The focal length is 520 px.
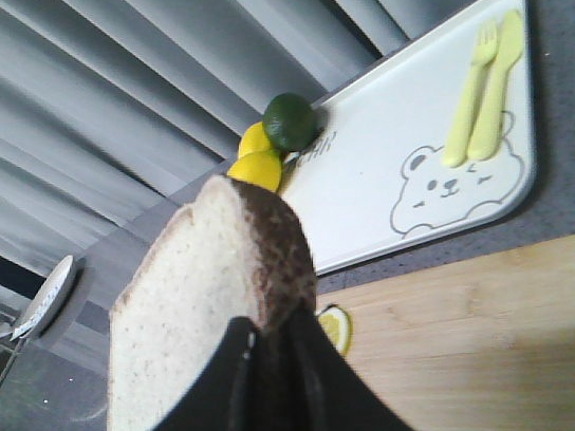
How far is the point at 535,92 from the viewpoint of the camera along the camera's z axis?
1.316 feet

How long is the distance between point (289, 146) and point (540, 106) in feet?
0.968

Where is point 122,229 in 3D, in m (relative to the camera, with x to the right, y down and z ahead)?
(-0.370, 0.032, 1.153)

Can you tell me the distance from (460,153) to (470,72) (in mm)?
92

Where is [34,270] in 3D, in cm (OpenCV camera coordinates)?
(-75.1, 16.5, 152.8)

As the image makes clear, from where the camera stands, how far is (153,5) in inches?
25.64

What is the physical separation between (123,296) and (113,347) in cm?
2.2

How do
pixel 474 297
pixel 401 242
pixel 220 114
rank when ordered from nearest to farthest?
pixel 474 297, pixel 401 242, pixel 220 114

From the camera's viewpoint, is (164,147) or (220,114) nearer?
(220,114)

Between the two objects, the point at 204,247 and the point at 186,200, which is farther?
the point at 186,200

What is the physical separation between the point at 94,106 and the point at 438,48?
0.559 meters

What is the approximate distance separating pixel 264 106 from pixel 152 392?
614 millimetres

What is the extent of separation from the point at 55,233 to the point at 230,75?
0.804 meters

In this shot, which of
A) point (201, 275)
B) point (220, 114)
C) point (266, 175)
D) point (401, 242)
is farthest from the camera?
point (220, 114)

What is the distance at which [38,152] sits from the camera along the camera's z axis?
3.144 ft

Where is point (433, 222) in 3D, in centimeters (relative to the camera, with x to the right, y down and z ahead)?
(11.0, 0.5, 39.8)

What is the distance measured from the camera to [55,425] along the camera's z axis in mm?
778

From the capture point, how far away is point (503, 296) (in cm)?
30.1

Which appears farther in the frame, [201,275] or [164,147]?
[164,147]

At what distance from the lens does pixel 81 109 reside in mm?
849

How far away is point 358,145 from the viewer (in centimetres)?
55.3

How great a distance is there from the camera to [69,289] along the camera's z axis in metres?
1.201

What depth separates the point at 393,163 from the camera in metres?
0.485
